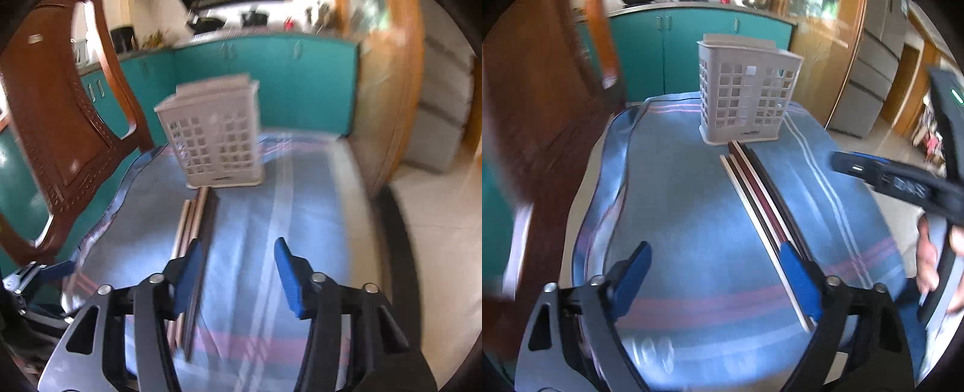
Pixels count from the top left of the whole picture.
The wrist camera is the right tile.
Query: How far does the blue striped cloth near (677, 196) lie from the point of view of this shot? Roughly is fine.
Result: 20 cm or so.
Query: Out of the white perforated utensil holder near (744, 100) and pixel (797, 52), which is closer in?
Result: The white perforated utensil holder near (744, 100), it seems.
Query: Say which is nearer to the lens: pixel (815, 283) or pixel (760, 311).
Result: That would be pixel (815, 283).
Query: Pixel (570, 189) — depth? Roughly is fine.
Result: It's about 12 cm away.
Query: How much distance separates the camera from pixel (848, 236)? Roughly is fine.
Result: It's 18 cm away.
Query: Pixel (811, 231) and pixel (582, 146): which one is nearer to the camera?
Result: Pixel (582, 146), by the look of it.
